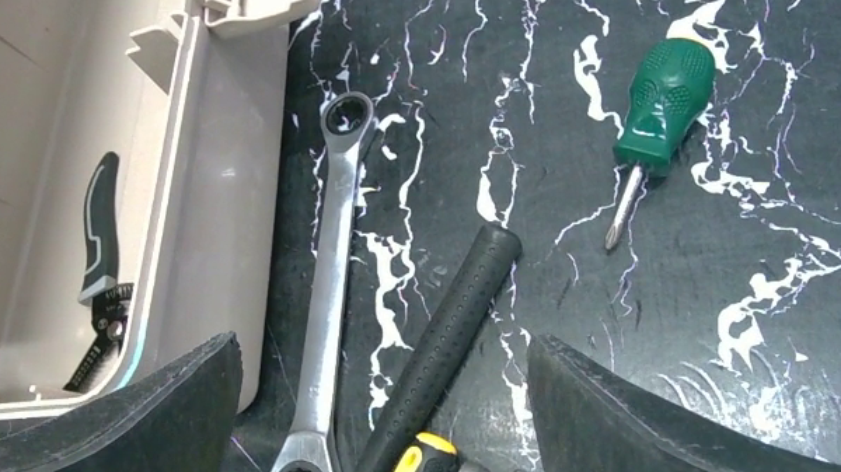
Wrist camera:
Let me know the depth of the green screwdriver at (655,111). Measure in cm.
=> 26.2cm or so.
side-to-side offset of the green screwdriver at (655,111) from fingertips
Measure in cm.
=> About 11.9cm to the right, I think.
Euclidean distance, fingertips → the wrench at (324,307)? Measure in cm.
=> roughly 15.7cm
